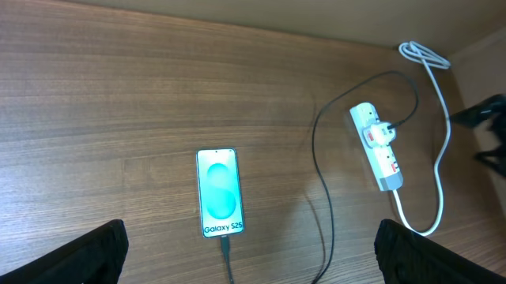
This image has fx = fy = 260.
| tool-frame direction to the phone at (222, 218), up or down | down |
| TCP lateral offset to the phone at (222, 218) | 51 mm to the left |
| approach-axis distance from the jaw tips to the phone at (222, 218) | 257 mm |
